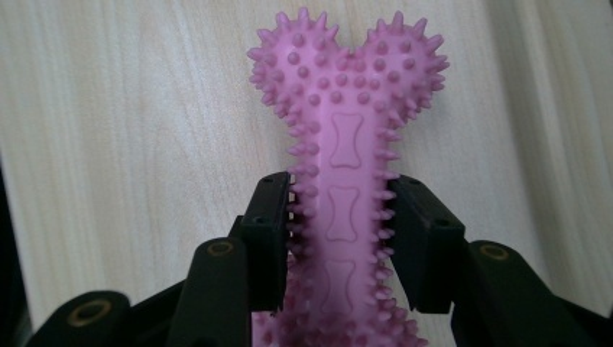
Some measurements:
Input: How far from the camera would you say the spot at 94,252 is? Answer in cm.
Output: 12.3 cm
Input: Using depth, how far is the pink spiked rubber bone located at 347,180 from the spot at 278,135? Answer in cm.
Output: 5.3 cm
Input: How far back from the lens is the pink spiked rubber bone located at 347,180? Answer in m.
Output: 0.074 m
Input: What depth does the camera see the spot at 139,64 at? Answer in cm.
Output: 12.2 cm
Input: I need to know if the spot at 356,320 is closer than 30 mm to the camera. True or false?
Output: False
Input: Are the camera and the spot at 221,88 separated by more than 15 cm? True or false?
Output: False
